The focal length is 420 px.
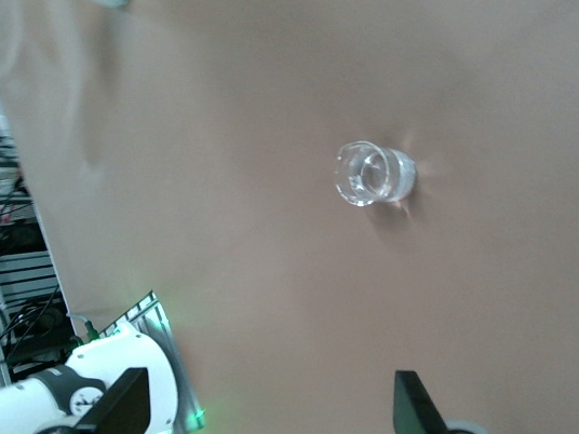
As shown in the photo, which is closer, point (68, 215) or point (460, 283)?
point (460, 283)

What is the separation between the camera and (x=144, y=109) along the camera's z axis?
0.585 meters

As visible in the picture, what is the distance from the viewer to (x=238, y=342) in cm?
49.5

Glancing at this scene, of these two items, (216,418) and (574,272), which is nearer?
(574,272)

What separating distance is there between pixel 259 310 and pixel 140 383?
332 mm

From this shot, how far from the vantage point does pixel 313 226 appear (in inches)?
16.53

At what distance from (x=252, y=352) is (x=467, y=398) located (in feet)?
0.788

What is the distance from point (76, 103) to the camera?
2.286 ft

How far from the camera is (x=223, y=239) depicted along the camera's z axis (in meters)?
0.501

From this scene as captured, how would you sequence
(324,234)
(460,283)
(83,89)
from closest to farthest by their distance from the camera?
(460,283)
(324,234)
(83,89)

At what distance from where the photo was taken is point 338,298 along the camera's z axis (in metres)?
0.406

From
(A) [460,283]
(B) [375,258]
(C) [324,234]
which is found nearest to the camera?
(A) [460,283]

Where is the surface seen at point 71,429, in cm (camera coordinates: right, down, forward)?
(-6.0, 5.9, 11.5)

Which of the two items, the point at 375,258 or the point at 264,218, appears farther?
the point at 264,218

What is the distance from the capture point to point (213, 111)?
1.641ft

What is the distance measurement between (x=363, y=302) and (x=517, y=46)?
0.799 feet

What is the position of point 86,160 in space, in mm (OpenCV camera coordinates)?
(-328, -91, 687)

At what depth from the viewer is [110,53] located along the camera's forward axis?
0.627 m

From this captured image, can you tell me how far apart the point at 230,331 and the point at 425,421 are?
412mm

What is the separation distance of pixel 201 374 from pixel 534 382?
15.34 inches

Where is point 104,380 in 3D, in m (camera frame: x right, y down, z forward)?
(-0.230, 0.204, 0.518)

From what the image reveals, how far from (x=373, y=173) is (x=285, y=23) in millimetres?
186

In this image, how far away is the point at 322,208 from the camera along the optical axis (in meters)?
0.412
